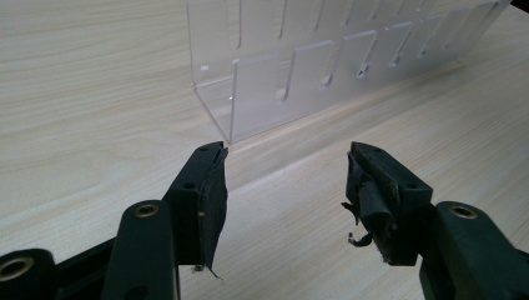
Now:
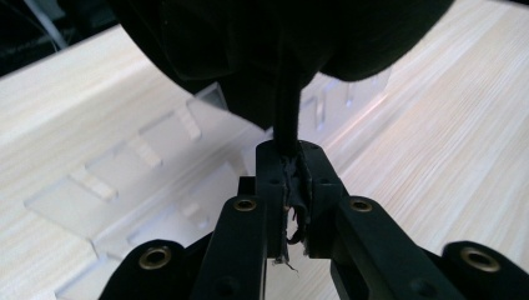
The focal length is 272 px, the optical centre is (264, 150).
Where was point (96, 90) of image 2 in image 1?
out of view
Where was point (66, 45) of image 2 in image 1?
out of view
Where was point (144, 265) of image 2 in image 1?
on the gripper
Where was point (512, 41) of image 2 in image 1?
out of view
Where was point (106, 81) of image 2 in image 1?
out of view
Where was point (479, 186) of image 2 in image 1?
out of view
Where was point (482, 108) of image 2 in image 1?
out of view
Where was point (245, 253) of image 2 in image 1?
on the gripper
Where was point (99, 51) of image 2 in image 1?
out of view
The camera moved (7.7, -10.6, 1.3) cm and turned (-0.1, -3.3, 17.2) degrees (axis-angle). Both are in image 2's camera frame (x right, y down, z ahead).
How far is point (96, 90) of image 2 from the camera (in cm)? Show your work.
In image 1: out of view, so can't triangulate
Depth ~ 33.3 cm
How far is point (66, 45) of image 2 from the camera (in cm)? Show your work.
In image 1: out of view, so can't triangulate
Depth ~ 133.6 cm
